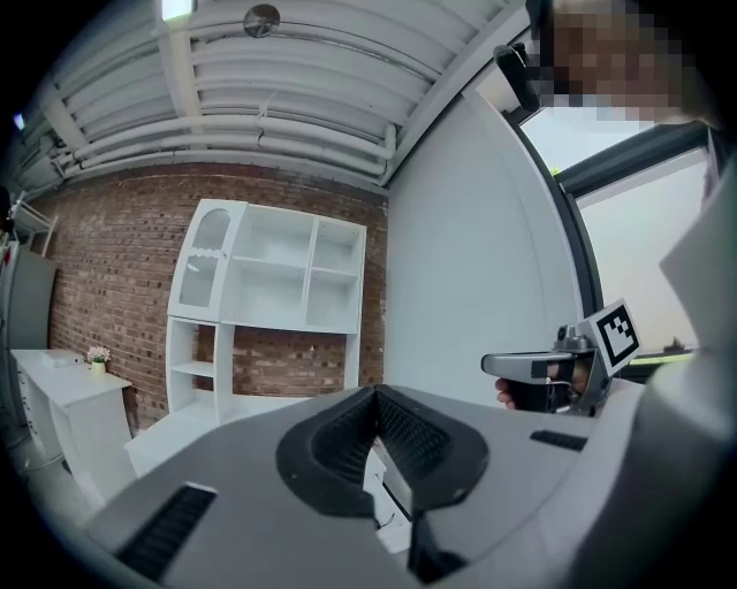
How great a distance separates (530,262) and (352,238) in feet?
3.174

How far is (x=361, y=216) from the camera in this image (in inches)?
54.22

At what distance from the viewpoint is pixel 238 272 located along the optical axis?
832mm

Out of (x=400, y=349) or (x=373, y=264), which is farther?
(x=373, y=264)

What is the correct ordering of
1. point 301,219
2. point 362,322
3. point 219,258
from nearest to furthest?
point 219,258 < point 301,219 < point 362,322

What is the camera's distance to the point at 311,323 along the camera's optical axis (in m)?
1.039

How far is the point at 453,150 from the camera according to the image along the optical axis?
77.4 centimetres

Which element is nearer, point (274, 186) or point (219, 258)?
point (219, 258)

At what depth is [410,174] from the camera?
1173 mm

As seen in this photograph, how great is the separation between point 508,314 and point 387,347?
87.2cm

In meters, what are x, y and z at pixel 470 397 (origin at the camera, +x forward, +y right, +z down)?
(0.583, 0.408, 0.420)

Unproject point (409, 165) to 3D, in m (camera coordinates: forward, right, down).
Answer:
(1.199, 0.325, -1.041)

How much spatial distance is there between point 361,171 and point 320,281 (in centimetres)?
96.0

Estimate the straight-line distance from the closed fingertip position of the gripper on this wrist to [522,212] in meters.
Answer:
0.732

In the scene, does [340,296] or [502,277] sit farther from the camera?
[340,296]

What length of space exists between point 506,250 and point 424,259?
47.8 centimetres

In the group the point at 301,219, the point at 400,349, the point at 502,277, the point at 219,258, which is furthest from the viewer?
the point at 400,349

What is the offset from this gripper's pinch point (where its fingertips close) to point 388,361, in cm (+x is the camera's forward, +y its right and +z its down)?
(109.0, 13.3, 43.8)

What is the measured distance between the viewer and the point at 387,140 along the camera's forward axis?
3.425 ft

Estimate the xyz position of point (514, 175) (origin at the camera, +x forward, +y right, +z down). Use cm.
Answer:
(46.7, 54.9, -45.0)

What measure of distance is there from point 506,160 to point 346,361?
1341 millimetres

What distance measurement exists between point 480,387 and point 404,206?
1234 millimetres

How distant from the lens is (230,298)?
2.518 feet

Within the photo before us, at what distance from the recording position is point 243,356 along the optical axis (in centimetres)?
91.2

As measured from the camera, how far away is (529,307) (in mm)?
444

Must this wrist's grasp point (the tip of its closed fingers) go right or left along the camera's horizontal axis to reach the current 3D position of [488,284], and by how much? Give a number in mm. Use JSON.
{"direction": "right", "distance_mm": 454}

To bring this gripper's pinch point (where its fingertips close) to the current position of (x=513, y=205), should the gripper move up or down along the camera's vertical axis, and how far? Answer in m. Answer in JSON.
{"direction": "up", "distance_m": 0.385}
